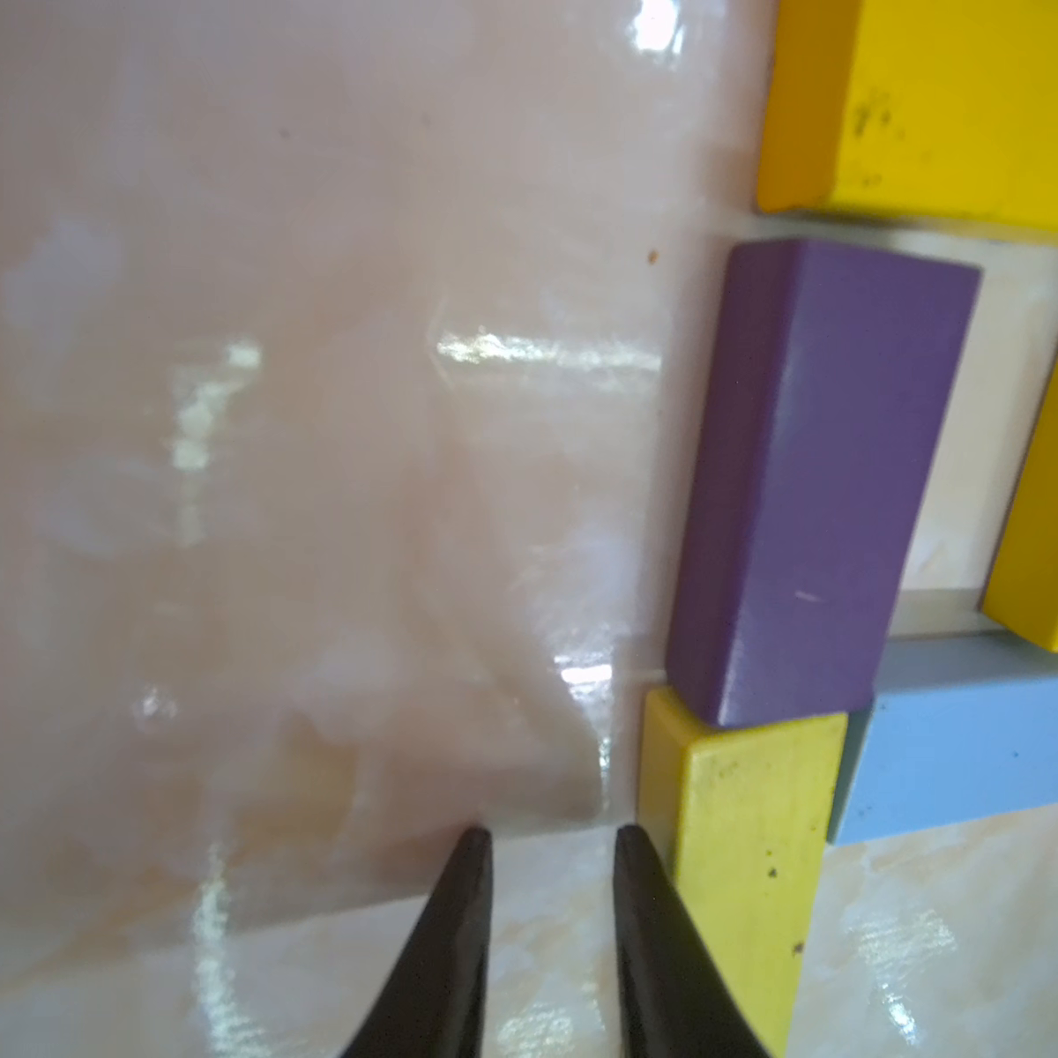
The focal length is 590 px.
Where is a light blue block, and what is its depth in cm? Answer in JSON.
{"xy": [976, 733], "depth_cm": 10.2}
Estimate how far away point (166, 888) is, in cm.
8.2
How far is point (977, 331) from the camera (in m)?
0.095
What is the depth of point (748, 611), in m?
0.079
